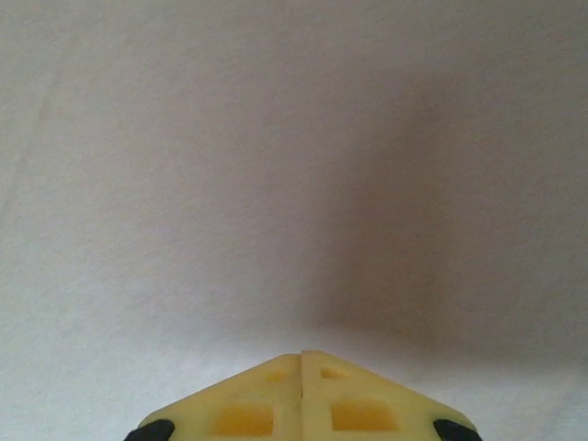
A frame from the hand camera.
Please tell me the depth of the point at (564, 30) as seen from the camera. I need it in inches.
Roughly 3.8 inches
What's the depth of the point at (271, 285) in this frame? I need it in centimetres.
Roughly 11.7 centimetres
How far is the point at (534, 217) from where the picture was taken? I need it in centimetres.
Roughly 10.0 centimetres
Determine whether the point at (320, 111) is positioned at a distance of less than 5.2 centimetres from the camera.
No
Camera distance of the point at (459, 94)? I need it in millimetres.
Roughly 102 millimetres
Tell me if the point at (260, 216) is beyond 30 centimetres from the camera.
No
